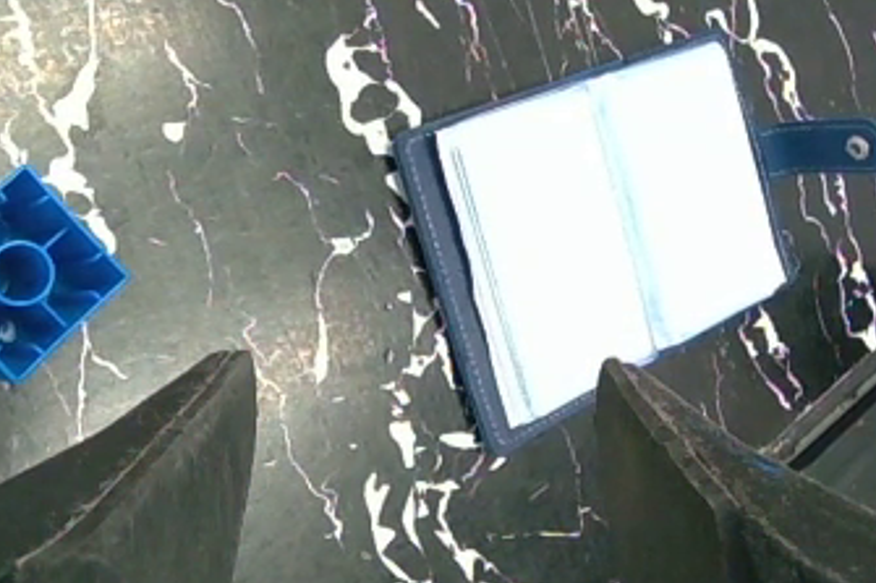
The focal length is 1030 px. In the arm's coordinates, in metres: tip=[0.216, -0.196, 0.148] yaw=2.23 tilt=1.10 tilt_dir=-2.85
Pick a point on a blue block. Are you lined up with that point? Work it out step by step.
Blue block: at (16, 273)
Where the gripper would land, going straight down: (119, 371)
Gap right in the picture ≈ -0.035 m
Gap up in the picture ≈ 0.021 m
Picture right, in the arm's axes = (cos(yaw), sin(yaw)) = (cos(2.23), sin(2.23)) = (-0.612, 0.790)
Picture up, in the arm's axes = (-sin(yaw), cos(yaw)) = (-0.790, -0.612)
Move = gap right × picture right + gap up × picture up = -0.035 × (-0.612, 0.790) + 0.021 × (-0.790, -0.612) = (0.005, -0.041) m
Goal = tip + move = (0.216, -0.196) + (0.005, -0.041) = (0.221, -0.237) m
Length of the move = √(0.005² + (-0.041)²) = 0.041 m
Lined up (within 0.02 m)? 0.041 ≥ 0.02, so no
